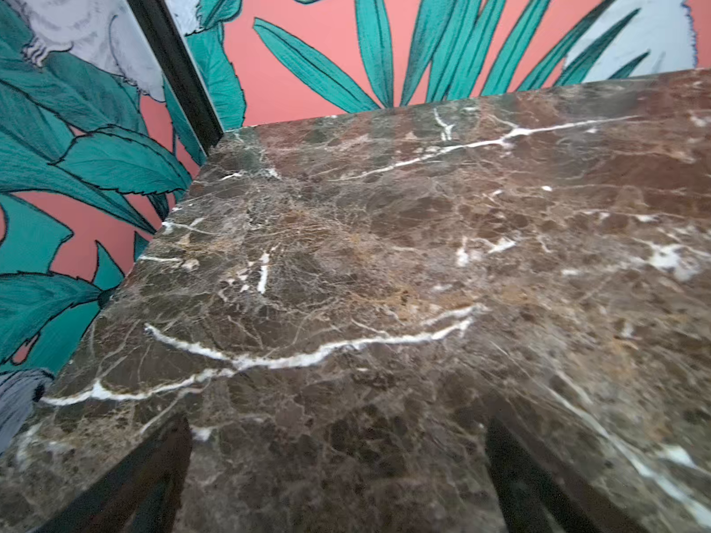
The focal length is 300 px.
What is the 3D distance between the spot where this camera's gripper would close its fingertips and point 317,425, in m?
0.071

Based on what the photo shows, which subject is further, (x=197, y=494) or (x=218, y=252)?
(x=218, y=252)

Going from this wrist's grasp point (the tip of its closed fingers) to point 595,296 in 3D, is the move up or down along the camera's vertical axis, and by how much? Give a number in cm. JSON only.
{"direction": "up", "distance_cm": 3.2}

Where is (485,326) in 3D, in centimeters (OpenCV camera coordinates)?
(7.6, 3.3, 18.2)

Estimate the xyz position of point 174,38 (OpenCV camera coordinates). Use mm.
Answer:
(-233, -273, 363)

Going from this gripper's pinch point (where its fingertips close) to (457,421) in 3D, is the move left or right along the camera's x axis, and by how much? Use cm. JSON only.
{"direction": "right", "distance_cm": 5.6}

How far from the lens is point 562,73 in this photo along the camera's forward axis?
373 millimetres

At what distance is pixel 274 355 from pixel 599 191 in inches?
10.44

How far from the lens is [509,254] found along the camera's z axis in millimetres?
212

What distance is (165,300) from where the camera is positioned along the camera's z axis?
229 millimetres

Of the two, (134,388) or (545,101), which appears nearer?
(134,388)

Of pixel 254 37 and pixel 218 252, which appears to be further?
pixel 254 37

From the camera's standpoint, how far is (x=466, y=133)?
31.6 centimetres

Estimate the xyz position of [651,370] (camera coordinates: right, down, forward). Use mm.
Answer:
(145, 48, 157)

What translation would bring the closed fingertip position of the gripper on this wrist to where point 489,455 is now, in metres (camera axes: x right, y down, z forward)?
(0.049, 0.008, 0.004)

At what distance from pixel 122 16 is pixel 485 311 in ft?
1.540

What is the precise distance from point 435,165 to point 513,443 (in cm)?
24.9

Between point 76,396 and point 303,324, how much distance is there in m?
0.154

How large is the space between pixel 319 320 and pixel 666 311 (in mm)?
196

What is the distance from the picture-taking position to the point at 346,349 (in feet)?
0.602

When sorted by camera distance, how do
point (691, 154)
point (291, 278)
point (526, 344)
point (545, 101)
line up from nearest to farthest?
point (526, 344), point (291, 278), point (691, 154), point (545, 101)

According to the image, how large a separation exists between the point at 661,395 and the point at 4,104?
456 millimetres

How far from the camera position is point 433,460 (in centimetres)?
14.3

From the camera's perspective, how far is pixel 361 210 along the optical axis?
26.4 cm

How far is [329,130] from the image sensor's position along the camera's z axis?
36.6 centimetres

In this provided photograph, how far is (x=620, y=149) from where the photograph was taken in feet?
0.872

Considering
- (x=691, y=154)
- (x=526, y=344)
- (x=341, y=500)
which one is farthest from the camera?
(x=691, y=154)
